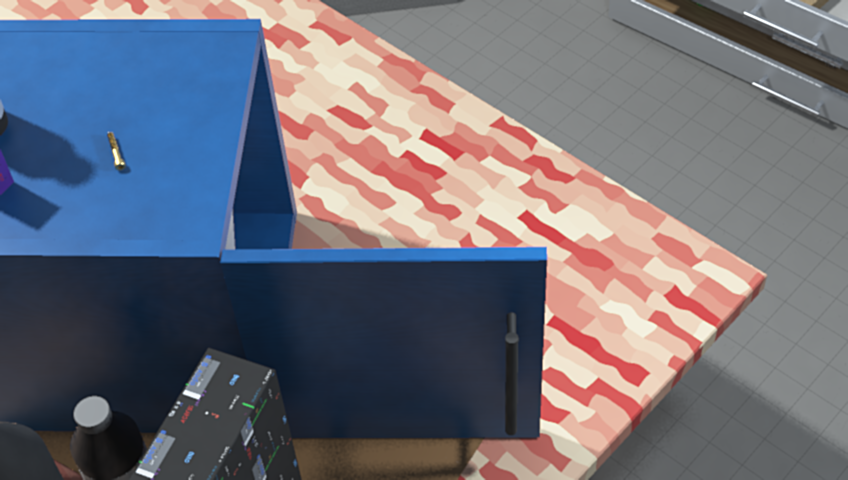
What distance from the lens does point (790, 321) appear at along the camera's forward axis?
2154mm

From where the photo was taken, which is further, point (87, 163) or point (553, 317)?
point (553, 317)

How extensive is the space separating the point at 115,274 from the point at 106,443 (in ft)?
0.512

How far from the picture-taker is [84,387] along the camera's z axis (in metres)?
1.277

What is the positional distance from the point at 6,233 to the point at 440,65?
1506 mm

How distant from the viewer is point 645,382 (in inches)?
53.19

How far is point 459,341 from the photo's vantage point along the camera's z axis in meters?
1.184

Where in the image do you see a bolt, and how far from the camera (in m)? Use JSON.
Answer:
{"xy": [115, 151], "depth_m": 1.174}

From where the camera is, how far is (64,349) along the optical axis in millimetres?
1226

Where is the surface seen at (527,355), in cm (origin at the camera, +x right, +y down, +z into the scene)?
(9.2, 10.3, 119.9)

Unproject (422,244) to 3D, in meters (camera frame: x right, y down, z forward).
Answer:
(-0.002, 0.005, 1.474)

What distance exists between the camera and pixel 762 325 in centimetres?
215.2

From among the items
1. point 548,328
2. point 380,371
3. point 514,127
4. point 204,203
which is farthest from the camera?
point 514,127

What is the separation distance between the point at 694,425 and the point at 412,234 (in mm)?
760

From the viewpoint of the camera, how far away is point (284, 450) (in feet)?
3.964

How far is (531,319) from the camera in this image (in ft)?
3.790

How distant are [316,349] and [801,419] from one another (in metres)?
1.090

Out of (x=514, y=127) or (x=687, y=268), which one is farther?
(x=514, y=127)
